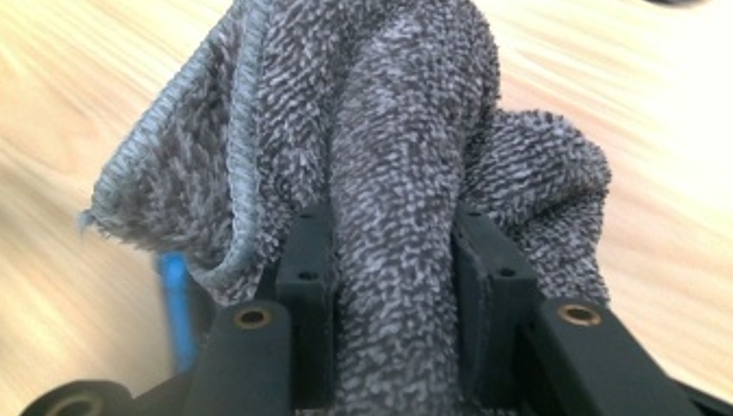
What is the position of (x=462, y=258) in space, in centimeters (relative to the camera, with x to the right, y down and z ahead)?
(1.5, 0.8, 7.6)

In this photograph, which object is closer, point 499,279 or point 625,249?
point 499,279

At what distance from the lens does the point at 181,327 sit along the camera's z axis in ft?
0.557

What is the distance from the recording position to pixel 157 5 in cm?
27.8

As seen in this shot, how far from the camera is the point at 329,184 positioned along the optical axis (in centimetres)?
9.0

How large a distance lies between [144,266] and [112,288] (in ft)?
0.053

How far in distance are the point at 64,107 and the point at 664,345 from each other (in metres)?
0.302

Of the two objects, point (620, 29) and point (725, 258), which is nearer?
point (725, 258)

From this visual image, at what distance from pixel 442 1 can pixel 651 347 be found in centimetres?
15.5

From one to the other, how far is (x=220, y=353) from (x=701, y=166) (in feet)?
0.752

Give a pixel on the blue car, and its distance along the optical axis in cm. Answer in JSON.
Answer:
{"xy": [175, 308], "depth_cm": 17.2}

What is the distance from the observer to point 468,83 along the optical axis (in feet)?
0.311

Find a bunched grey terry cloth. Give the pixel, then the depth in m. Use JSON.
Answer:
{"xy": [375, 136], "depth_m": 0.085}

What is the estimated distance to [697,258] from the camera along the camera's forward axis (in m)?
0.195

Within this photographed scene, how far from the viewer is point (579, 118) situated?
226mm

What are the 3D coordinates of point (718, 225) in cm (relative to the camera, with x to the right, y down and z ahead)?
(14.5, 0.7, 20.0)

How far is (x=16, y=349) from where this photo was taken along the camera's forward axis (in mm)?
191

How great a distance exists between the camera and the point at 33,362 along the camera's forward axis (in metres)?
0.188

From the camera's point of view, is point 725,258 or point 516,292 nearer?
point 516,292
